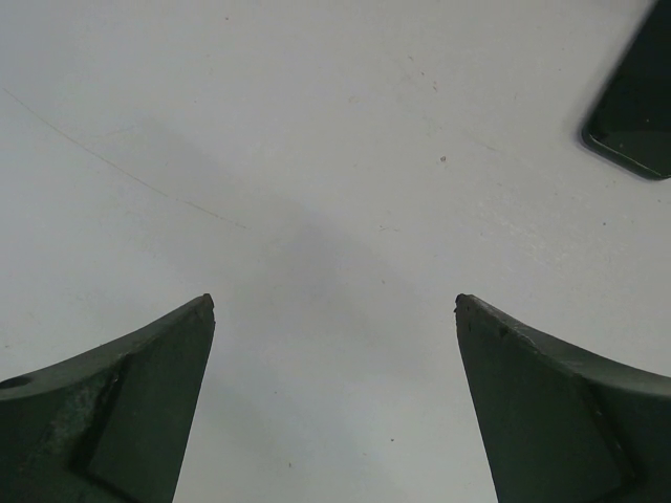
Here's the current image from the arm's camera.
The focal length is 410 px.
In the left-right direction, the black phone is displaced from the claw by 211mm right.
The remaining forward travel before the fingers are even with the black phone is 176mm.
